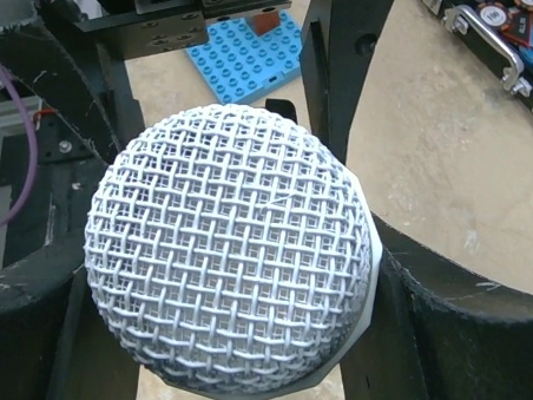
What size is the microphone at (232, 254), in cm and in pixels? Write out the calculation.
Real size: about 5.2 cm
Opposite edges: (120, 153), (344, 355)
Apparent size = sqrt((344 - 120)^2 + (355 - 153)^2) = 302 px
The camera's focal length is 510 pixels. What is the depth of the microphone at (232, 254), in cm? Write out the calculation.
Distance = focal length * real size / apparent size = 510 * 5.2 / 302 = 8.8 cm
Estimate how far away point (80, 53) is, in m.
0.16
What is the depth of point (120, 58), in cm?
21.8
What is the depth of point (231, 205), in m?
0.09
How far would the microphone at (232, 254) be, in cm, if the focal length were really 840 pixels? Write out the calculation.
Distance = focal length * real size / apparent size = 840 * 5.2 / 302 = 14.5 cm
